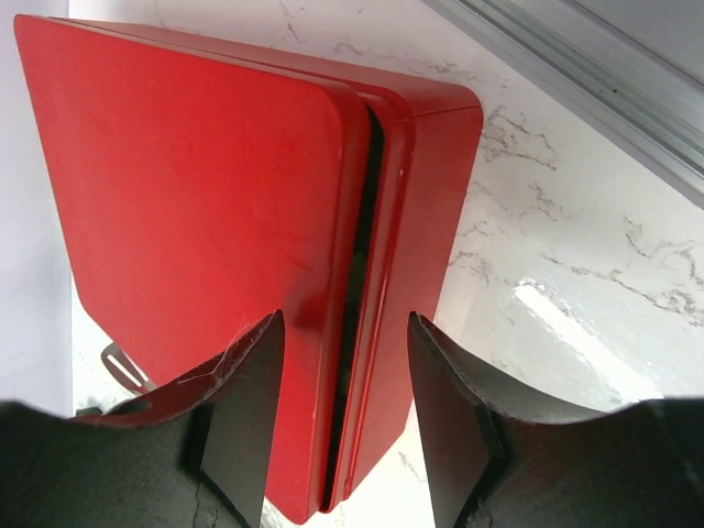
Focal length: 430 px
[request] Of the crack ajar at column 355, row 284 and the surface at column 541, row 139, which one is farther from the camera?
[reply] Depth comparison of the surface at column 541, row 139 and the crack ajar at column 355, row 284: the farther is the surface at column 541, row 139.
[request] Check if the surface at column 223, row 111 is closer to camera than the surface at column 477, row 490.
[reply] no
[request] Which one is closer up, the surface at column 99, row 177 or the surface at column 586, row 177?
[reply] From the camera's viewpoint, the closer of the surface at column 99, row 177 and the surface at column 586, row 177 is the surface at column 586, row 177.
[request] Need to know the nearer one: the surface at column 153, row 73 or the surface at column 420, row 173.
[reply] Comparing the surface at column 153, row 73 and the surface at column 420, row 173, the smaller distance from the camera belongs to the surface at column 420, row 173.
